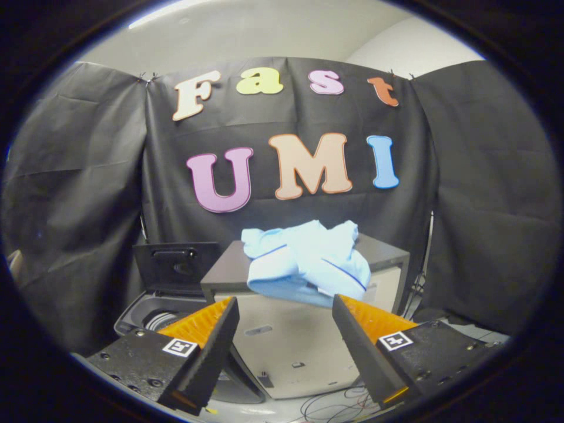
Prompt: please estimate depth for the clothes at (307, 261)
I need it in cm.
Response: Its depth is about 26.3 cm.

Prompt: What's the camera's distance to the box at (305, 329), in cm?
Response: Depth: 29.1 cm.

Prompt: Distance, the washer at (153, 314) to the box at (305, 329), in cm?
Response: Roughly 58.9 cm.

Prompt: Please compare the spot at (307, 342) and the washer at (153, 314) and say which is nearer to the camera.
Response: the spot at (307, 342)

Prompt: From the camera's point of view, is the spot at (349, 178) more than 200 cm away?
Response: no

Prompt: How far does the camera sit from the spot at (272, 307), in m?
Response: About 0.277 m from the camera.

